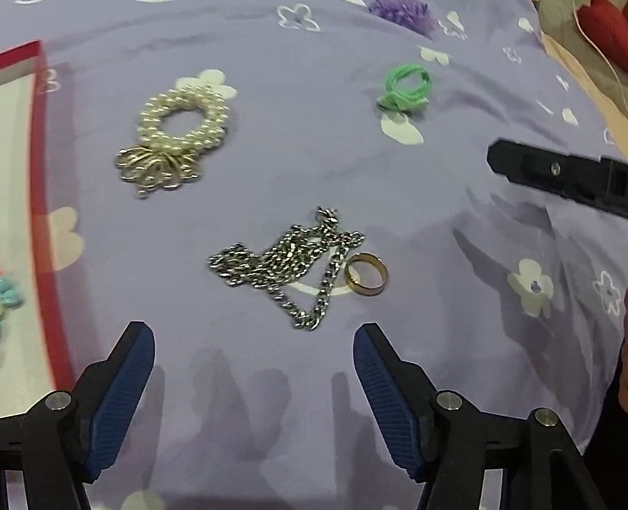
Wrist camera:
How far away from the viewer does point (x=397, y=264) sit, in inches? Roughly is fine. 8 inches.
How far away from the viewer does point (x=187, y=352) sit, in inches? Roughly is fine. 6 inches.
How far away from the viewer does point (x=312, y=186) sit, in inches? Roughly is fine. 8 inches.
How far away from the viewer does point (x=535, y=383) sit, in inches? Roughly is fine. 7 inches.
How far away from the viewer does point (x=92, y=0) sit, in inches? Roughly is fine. 9 inches.
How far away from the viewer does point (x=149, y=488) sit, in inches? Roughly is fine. 4 inches.
